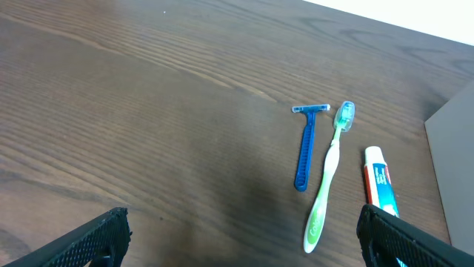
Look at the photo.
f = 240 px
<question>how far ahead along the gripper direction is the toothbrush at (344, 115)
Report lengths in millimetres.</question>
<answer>Estimated 195 millimetres.</answer>
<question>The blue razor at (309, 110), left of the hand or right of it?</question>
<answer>Looks like right.</answer>
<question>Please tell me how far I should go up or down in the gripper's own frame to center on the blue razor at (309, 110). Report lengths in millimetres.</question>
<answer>Move the gripper 33 millimetres down.</answer>
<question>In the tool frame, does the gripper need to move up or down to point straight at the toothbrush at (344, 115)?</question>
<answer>It's down in the gripper's frame.</answer>
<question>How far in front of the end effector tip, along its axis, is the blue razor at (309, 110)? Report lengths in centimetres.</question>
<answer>Around 20.9 centimetres to go.</answer>
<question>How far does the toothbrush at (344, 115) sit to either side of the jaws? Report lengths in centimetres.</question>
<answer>12.7 centimetres to the right, roughly.</answer>
